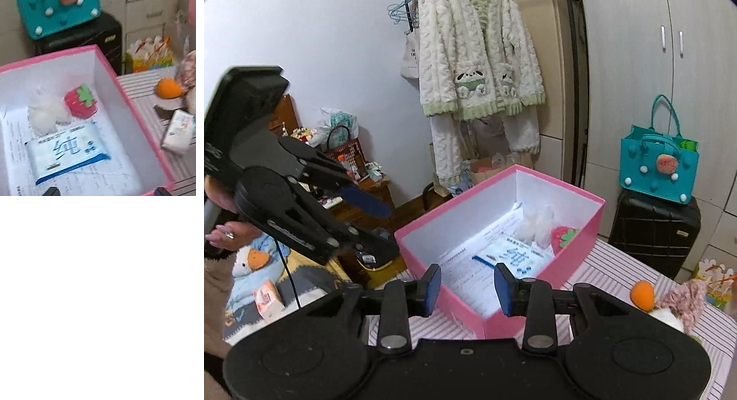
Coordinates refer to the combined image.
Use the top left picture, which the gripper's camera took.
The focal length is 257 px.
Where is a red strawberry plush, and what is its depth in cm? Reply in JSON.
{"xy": [80, 101], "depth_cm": 44.7}
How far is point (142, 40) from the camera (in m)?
1.364
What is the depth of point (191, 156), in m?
0.416
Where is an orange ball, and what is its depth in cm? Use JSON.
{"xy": [167, 88], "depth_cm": 48.1}
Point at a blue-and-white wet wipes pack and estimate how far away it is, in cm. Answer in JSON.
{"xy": [68, 155], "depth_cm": 39.7}
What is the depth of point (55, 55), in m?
0.419
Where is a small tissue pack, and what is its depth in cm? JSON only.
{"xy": [181, 134], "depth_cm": 41.8}
